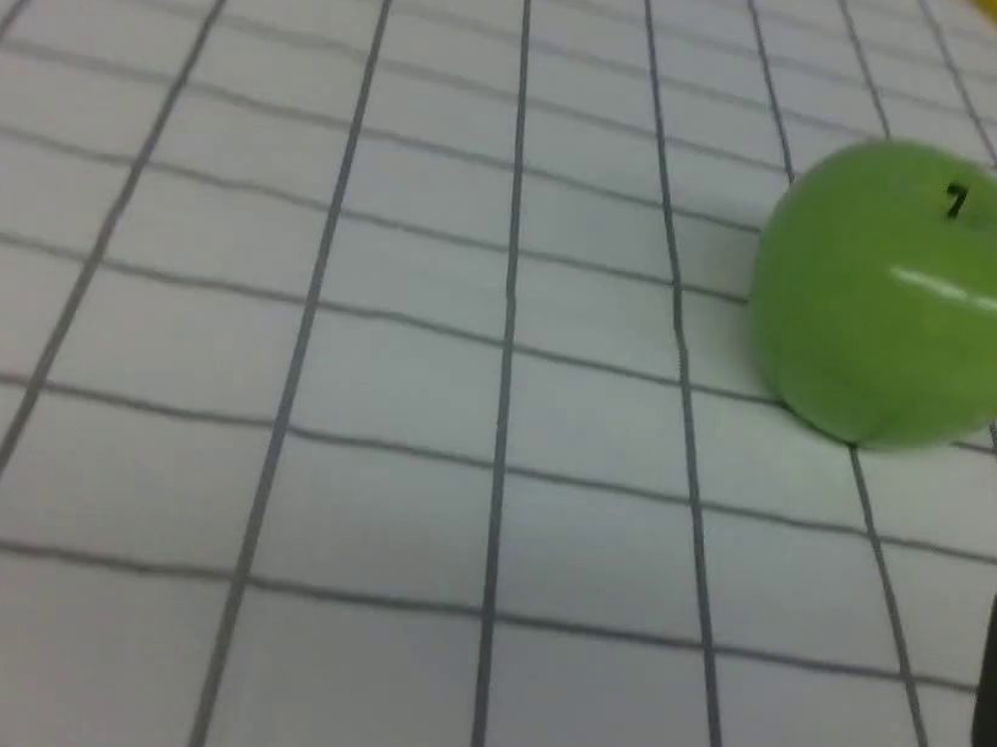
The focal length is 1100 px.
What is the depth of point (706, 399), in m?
0.285
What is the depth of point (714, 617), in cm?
23.7
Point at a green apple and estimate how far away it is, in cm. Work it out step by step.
Location: (911, 282)
Endpoints: (848, 441), (961, 159)
Size in the image = √((961 - 848)² + (441 - 159)²) = 304 px
Actual size ≈ 7.6 cm
Depth = focal length × actual size / size in the image = 1100 × 7.6 / 304 = 27.5 cm
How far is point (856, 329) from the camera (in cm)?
25.9
